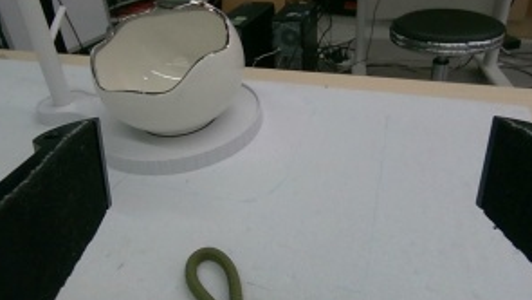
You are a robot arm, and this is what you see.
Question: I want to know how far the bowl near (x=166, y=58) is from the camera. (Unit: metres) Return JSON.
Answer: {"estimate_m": 0.403}

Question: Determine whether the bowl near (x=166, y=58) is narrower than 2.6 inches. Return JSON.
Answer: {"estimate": false}

